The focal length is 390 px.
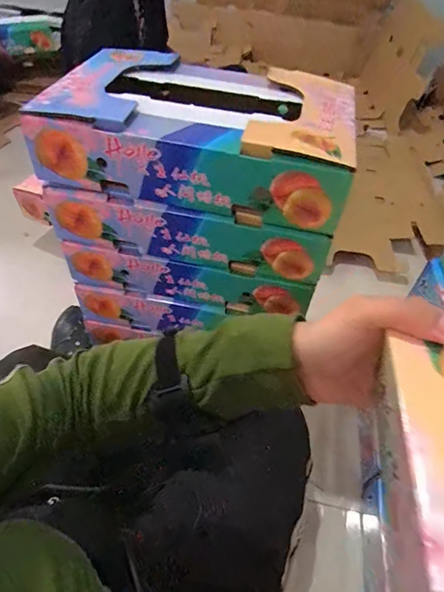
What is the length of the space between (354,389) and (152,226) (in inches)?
14.40

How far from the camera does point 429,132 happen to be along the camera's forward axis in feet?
5.502

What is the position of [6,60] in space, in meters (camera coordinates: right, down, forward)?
(-0.885, -0.968, 1.605)

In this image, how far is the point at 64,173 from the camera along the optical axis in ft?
1.688

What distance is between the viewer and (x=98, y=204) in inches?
21.39

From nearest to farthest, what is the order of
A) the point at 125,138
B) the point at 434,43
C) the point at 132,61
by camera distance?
the point at 125,138
the point at 132,61
the point at 434,43

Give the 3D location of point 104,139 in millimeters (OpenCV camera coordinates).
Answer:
(-140, -186, 464)

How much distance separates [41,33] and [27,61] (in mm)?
149

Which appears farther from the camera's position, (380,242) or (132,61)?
(380,242)

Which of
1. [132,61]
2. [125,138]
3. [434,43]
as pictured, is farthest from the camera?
[434,43]

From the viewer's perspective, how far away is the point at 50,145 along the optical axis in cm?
48.3

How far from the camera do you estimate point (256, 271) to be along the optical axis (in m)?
0.584

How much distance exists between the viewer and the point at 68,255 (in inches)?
25.25

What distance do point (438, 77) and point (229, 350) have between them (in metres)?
1.958

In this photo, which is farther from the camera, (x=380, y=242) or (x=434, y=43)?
(x=434, y=43)

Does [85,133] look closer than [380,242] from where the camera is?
Yes

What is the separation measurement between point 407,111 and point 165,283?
1.653 metres

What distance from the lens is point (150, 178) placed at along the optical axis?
19.46 inches

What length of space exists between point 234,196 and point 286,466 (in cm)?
40.7

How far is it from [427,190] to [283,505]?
1226 mm

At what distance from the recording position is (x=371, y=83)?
195.9cm

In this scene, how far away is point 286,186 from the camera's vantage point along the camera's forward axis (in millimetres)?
456

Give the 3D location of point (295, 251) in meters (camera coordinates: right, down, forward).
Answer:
(0.101, -0.062, 0.537)
